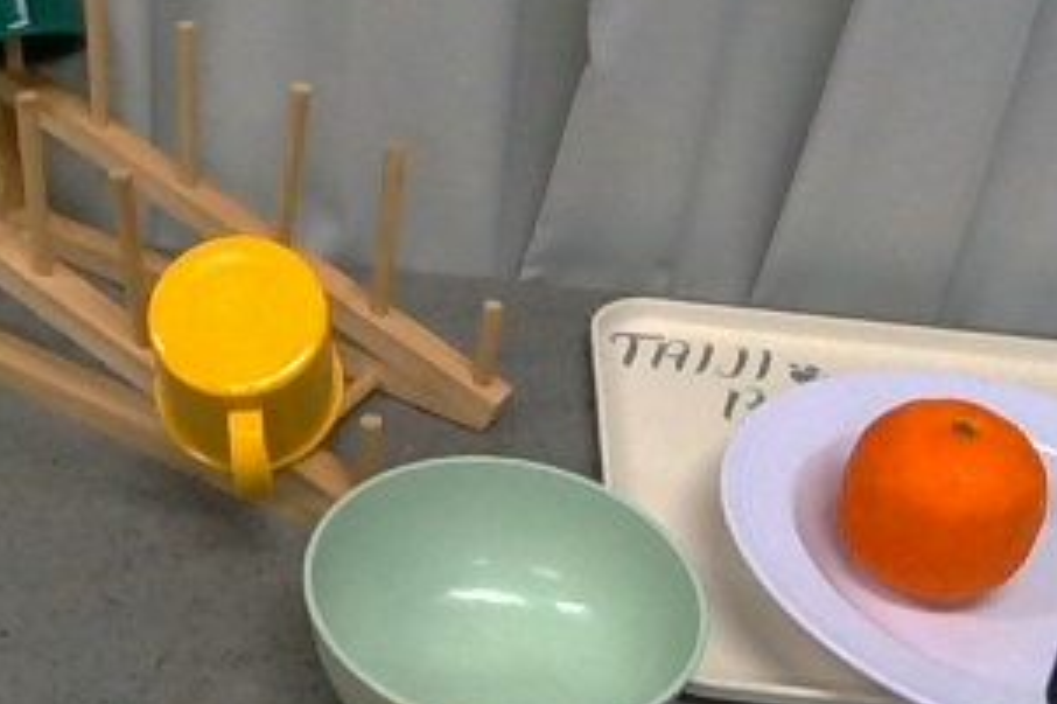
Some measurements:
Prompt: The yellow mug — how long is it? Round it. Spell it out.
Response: Nine centimetres.

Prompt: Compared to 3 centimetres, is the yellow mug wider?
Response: Yes.

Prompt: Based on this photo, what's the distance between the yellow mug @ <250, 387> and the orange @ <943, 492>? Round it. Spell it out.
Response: Twenty-six centimetres.

